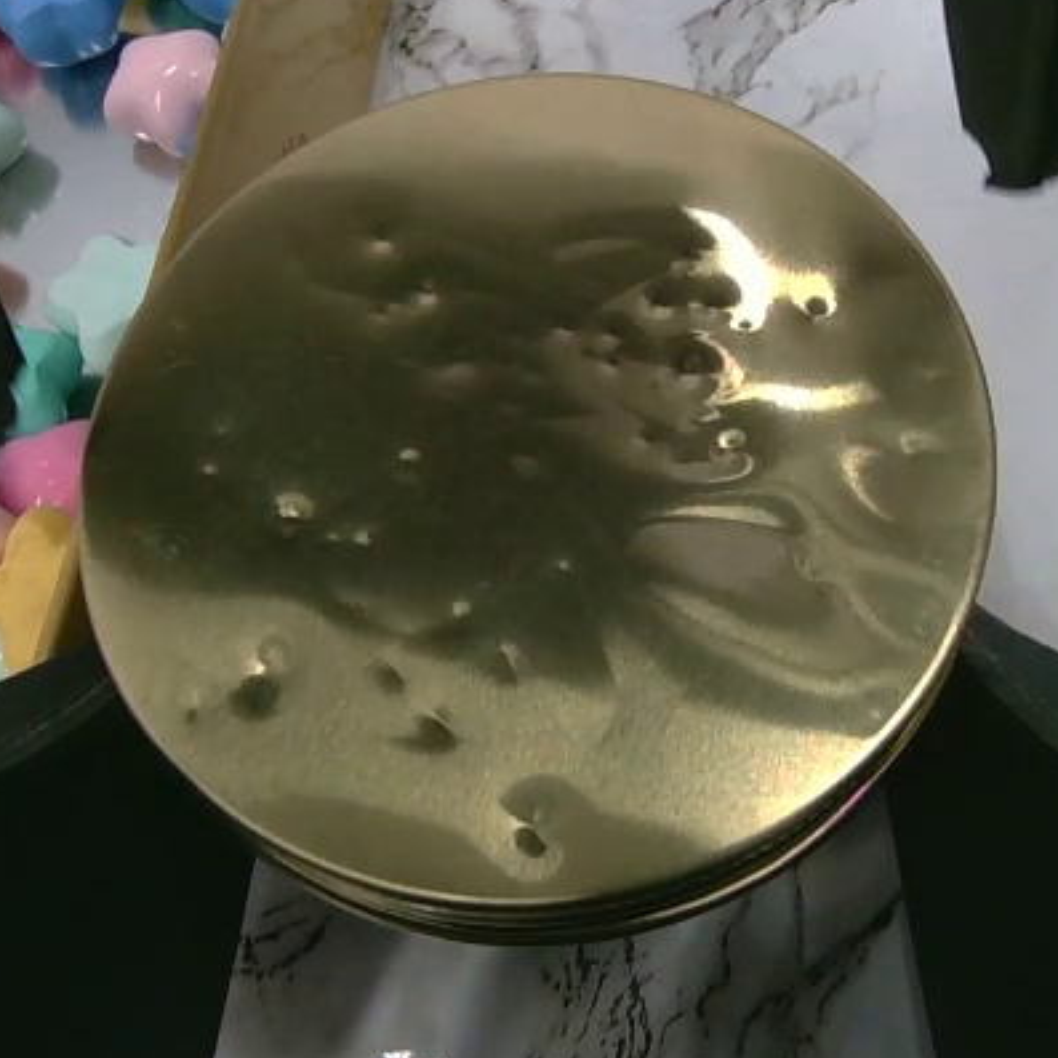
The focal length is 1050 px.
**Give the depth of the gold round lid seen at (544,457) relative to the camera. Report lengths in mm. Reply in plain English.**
From where the picture was taken, the gold round lid seen at (544,457) is about 90 millimetres away.

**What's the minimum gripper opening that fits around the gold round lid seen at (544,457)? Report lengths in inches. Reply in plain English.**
The gold round lid seen at (544,457) is roughly 3.1 inches across.

